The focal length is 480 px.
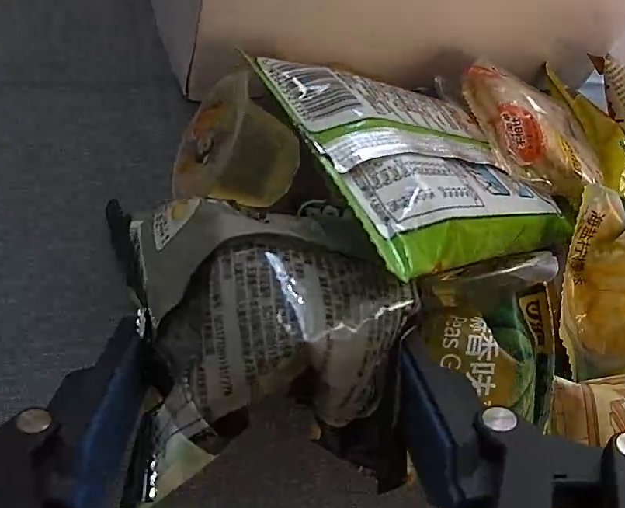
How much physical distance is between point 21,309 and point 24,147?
0.065m

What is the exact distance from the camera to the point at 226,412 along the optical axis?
0.091 metres

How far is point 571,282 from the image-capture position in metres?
0.157

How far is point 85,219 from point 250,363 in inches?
3.59

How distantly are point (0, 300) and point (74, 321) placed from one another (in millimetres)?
26

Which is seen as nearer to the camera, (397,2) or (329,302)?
(329,302)

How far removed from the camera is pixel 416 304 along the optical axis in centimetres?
10.3

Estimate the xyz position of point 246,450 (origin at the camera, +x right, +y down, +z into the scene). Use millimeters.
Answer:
(-18, 57, 129)

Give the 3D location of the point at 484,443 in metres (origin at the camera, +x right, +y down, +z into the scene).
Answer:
(0.030, 0.034, 0.076)

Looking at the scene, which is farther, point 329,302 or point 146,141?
point 146,141

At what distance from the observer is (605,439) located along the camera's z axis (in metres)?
0.124

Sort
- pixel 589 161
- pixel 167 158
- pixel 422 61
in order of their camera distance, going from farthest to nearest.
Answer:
pixel 422 61 > pixel 589 161 > pixel 167 158

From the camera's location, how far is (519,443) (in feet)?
0.240

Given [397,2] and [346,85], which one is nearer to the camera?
[346,85]

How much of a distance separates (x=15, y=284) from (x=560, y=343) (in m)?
0.187

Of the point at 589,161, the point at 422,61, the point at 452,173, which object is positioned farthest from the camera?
the point at 422,61

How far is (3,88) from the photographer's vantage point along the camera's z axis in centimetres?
16.0

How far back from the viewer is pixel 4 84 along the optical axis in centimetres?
16.1

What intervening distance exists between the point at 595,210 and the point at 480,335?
0.229ft

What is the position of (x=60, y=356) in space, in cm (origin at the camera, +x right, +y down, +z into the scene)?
(-7.3, 3.2, 12.4)

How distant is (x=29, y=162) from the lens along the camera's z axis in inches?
5.88

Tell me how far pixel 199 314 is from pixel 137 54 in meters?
0.148

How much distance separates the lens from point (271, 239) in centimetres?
10.0
